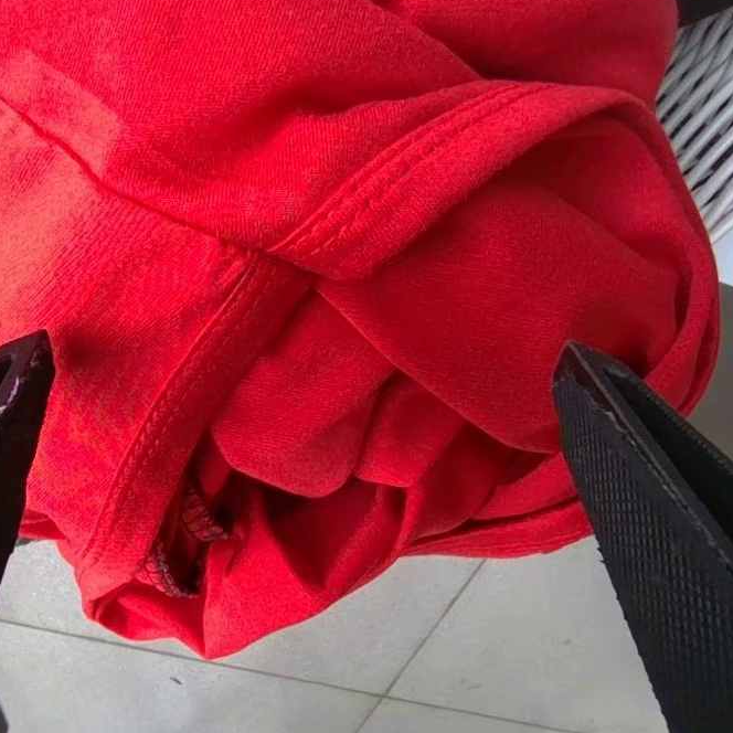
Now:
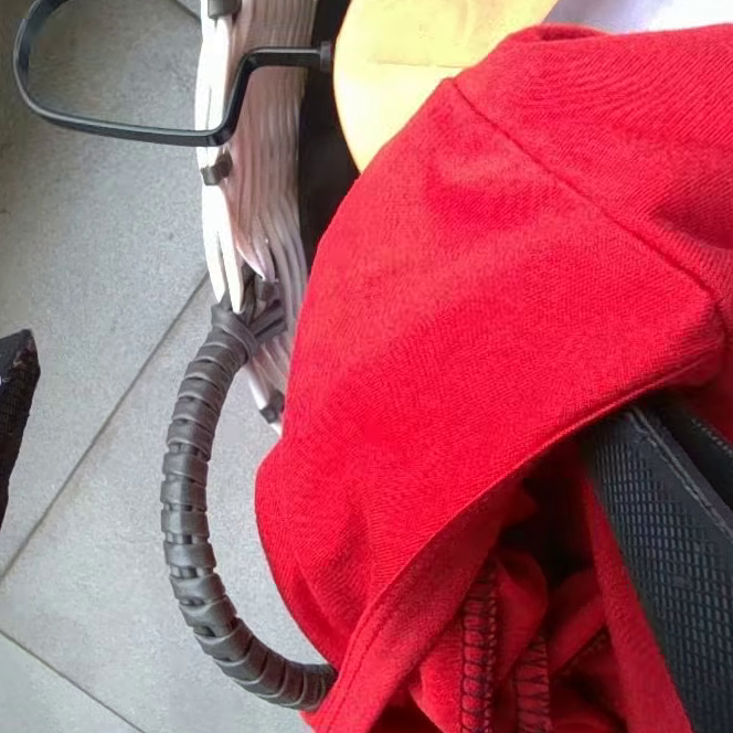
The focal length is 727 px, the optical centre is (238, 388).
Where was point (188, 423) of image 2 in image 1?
out of view
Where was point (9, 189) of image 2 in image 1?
out of view
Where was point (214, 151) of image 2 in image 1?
out of view
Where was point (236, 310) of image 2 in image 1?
out of view
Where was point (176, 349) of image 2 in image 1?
out of view
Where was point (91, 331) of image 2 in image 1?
out of view
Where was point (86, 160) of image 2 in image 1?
out of view
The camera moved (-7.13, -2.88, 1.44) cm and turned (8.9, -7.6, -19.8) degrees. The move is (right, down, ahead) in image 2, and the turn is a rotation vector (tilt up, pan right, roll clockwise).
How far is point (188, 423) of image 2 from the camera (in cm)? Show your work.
Same point in image 1: out of view, so can't triangulate
Estimated depth: about 19.7 cm
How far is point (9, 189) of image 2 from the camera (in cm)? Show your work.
Same point in image 1: out of view, so can't triangulate
Estimated depth: about 56.6 cm
